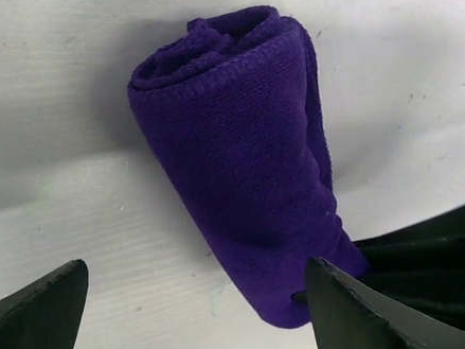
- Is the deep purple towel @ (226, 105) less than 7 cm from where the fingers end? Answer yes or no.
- Yes
